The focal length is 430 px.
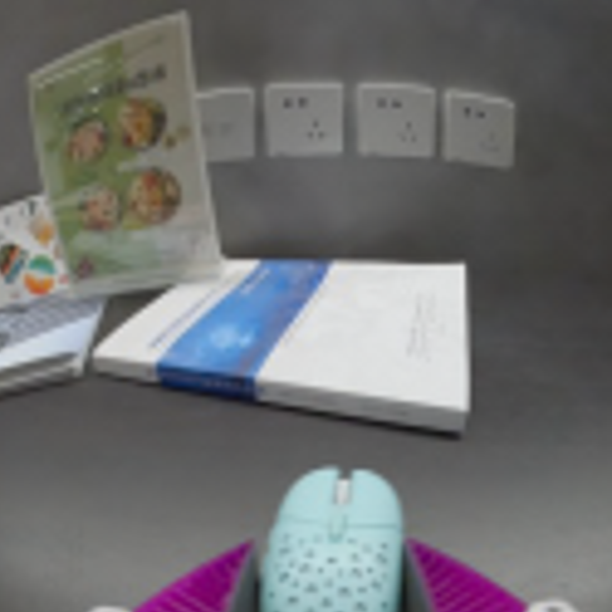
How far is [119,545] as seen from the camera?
18.4 cm

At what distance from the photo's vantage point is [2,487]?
21.7 centimetres

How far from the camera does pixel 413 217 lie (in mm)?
501

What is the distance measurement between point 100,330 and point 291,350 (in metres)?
0.233

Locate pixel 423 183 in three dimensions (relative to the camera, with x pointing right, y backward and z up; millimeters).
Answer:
(136, -484, 150)

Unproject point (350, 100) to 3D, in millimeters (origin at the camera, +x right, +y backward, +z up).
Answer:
(47, -449, 239)

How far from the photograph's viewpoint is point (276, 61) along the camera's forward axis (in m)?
0.437

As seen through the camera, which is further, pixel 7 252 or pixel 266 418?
pixel 7 252

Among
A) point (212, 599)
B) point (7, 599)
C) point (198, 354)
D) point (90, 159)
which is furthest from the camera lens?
point (90, 159)

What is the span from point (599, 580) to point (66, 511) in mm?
301

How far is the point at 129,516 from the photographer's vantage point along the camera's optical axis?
0.203m

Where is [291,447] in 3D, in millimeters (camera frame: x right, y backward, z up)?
(-9, -252, -86)

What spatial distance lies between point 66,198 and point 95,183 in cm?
4.6

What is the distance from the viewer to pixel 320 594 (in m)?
0.117

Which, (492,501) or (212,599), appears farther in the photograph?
(492,501)

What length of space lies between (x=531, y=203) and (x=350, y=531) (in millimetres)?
482

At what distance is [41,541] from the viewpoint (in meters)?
0.181

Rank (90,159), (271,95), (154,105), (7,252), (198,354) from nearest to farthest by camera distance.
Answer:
1. (198,354)
2. (154,105)
3. (90,159)
4. (271,95)
5. (7,252)

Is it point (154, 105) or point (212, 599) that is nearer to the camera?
point (212, 599)

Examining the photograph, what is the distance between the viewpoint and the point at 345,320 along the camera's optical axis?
35.3 centimetres

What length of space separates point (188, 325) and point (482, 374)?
247 millimetres

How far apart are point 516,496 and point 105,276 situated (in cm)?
47.3

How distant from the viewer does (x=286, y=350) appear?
317 millimetres
